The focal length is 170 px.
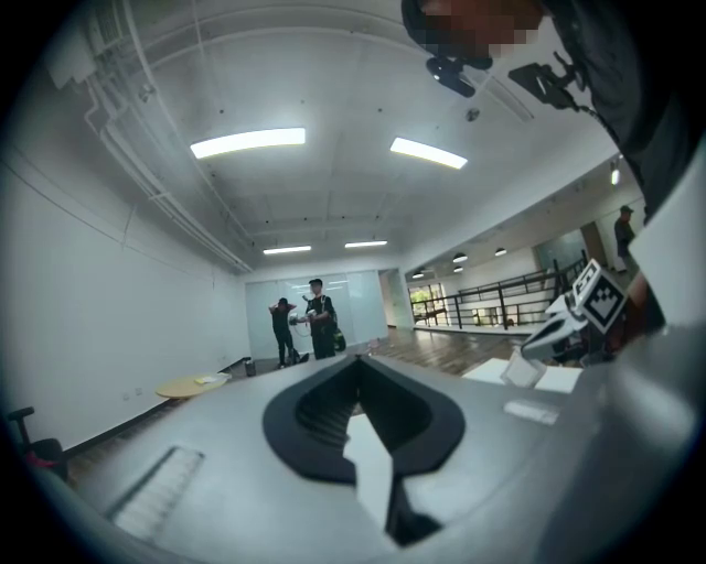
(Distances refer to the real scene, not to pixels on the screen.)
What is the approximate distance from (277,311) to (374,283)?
2.813 meters

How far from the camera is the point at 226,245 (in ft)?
10.070

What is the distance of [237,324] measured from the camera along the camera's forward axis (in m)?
3.600

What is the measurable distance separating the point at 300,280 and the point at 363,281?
1793mm

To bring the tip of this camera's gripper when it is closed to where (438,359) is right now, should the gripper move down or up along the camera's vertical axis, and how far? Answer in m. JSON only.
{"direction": "down", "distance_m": 1.232}

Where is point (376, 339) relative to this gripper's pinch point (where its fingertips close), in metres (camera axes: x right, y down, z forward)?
(0.597, 1.516, 3.968)

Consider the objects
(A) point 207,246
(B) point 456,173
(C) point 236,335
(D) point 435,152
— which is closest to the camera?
(D) point 435,152

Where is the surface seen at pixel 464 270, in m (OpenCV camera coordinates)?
(3.444, -0.239, 4.592)

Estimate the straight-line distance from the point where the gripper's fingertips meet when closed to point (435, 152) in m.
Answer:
2.261

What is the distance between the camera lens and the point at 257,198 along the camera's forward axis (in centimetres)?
281.3

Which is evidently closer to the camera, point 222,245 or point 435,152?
point 435,152

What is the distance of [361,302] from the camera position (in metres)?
4.728

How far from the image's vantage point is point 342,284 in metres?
4.726

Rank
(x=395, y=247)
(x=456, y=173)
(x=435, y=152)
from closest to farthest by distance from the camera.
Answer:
(x=435, y=152) < (x=456, y=173) < (x=395, y=247)

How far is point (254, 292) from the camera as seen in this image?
4.154m

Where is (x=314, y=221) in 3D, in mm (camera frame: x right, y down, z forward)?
(-938, -1398, 3979)

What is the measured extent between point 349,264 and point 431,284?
2613 mm

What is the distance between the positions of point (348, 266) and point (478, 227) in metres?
3.397

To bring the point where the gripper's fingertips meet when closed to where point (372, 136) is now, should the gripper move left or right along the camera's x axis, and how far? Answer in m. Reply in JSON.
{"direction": "right", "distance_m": 0.280}

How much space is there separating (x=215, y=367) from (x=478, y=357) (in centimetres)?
448.6

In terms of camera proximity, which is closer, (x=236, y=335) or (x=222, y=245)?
(x=222, y=245)

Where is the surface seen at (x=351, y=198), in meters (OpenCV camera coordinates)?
(-0.032, -1.732, 3.441)

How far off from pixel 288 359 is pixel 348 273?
2769 mm

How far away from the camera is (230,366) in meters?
2.915

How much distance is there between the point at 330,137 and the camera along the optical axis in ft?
6.417

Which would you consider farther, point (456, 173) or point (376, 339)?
point (376, 339)

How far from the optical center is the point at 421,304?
4930mm
